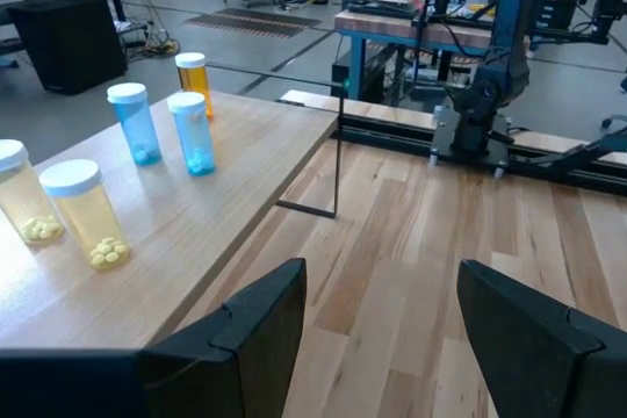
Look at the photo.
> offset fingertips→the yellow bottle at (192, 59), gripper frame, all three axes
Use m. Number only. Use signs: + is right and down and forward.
(-0.165, -0.070, +0.282)
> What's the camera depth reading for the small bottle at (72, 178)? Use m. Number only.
0.193
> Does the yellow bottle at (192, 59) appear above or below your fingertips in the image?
above
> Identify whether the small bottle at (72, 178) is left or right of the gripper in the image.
left
